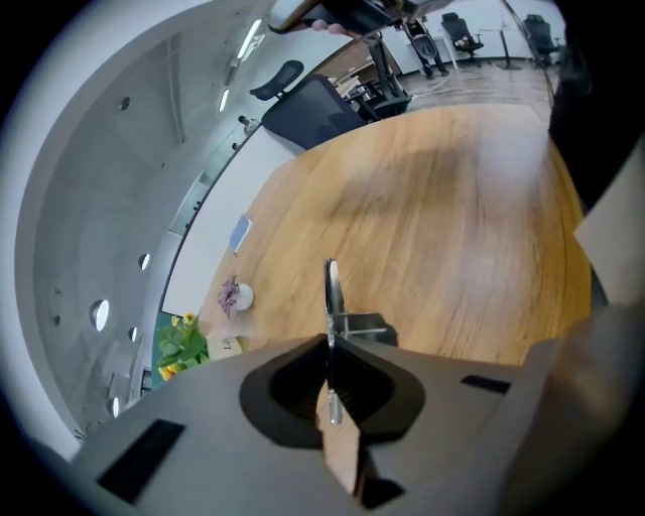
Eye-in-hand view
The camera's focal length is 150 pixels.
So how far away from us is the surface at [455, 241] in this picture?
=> The camera is 0.126 m from the surface at [455, 241].
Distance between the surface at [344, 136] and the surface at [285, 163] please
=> Approximately 0.376 m.
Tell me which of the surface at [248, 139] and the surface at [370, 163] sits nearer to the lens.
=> Closer: the surface at [370, 163]
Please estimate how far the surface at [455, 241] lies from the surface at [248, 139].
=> They're about 0.943 m apart.
